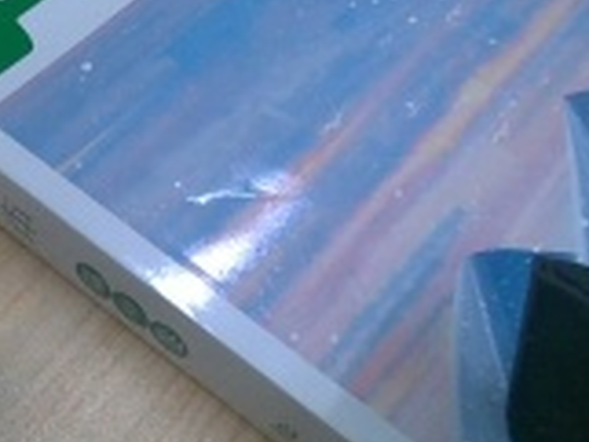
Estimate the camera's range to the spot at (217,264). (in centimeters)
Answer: 11.1 cm
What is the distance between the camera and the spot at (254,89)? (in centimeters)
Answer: 13.0 cm
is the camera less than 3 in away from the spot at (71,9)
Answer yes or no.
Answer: no
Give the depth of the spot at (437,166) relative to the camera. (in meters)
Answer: 0.130 m
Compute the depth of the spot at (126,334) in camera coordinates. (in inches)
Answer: 4.7 in
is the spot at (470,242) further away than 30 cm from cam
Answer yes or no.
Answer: no
